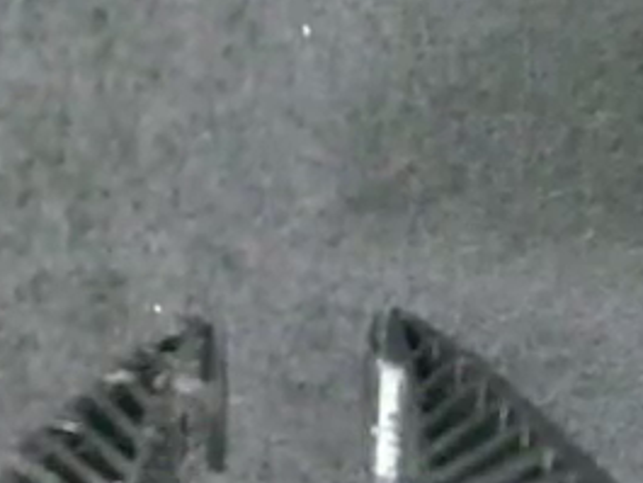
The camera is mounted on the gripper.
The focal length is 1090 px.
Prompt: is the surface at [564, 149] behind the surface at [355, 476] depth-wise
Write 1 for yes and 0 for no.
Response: 0

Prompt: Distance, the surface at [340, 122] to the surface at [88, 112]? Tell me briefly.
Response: approx 30mm

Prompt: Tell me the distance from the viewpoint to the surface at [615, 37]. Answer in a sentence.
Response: The camera is 124mm from the surface at [615, 37].

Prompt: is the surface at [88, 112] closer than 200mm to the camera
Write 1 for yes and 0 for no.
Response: 1

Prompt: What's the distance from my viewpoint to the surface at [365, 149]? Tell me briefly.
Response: Approximately 132mm.

